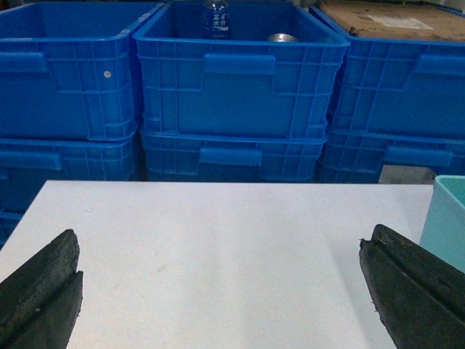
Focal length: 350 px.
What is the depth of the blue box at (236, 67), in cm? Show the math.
True size ≈ 29.3 cm
Endpoints: (142, 65), (336, 71)
Size in pixels = √((336 - 142)² + (71 - 65)²) = 194 px
Depth = focal length × true size / size in pixels = 350 × 29.3 / 194 = 52.9 cm
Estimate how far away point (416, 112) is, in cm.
58.2
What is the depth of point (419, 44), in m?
0.524
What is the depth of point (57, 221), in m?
0.487
